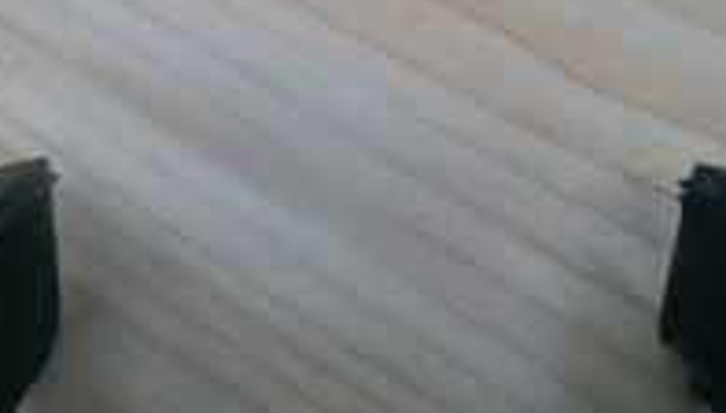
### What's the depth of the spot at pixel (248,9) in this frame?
~129 mm

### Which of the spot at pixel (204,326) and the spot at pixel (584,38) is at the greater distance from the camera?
the spot at pixel (584,38)

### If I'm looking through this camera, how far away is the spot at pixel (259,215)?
~114 mm

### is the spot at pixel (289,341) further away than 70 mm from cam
yes

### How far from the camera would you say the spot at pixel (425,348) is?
~109 mm

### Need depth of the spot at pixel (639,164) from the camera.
~123 mm

